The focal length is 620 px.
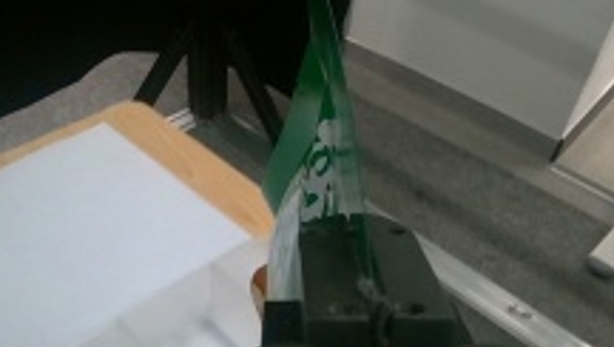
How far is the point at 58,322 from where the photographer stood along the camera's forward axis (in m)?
0.445

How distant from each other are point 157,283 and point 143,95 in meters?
1.093

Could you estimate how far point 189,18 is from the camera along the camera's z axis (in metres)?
1.545

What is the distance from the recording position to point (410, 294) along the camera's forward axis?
3.31 inches

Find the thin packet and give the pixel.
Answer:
[316,157]

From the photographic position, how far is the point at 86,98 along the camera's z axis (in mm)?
1721

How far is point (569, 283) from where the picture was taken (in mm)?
1422

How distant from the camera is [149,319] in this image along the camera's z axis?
1.349ft

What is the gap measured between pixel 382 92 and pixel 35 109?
998 mm

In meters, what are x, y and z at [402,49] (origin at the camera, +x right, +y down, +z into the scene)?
(0.288, -0.370, 1.917)

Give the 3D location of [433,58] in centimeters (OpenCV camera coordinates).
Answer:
(37.1, -33.5, 186.0)

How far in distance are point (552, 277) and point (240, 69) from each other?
913 mm

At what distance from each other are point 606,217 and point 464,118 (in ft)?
1.617

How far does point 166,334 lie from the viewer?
0.429m

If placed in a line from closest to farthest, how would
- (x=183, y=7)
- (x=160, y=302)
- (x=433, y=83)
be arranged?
1. (x=160, y=302)
2. (x=183, y=7)
3. (x=433, y=83)

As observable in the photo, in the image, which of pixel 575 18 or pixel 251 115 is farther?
pixel 251 115

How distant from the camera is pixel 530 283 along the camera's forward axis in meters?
1.412

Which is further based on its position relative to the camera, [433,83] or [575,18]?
[433,83]
